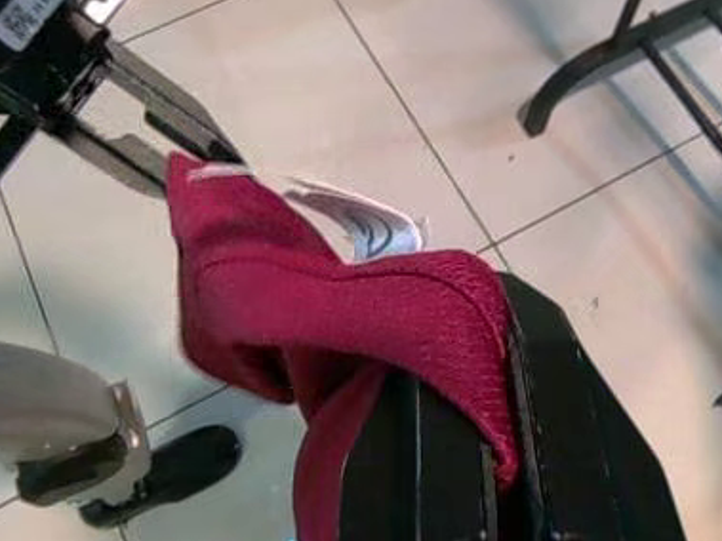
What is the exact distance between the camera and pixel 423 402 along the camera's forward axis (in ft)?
0.239

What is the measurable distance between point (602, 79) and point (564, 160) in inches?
5.63

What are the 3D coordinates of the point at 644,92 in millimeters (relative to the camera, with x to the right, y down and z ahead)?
(395, -248, 1022)

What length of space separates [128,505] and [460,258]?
0.872 m

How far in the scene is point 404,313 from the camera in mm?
80

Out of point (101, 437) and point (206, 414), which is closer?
point (101, 437)

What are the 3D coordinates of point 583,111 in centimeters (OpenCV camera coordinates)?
(30.7, -21.9, 102.0)

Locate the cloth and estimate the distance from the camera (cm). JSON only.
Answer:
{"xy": [320, 322], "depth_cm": 8.8}

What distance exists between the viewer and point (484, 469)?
0.068 metres

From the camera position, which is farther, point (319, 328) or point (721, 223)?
point (721, 223)

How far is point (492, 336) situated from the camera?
0.078 m

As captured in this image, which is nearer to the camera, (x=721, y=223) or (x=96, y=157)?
(x=96, y=157)

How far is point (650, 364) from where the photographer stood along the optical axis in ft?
2.982

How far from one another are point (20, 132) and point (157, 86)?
0.051 metres

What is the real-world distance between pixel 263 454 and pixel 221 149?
678mm

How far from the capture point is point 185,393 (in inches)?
36.68

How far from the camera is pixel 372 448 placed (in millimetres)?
71

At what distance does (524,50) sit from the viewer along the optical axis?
1.058 metres
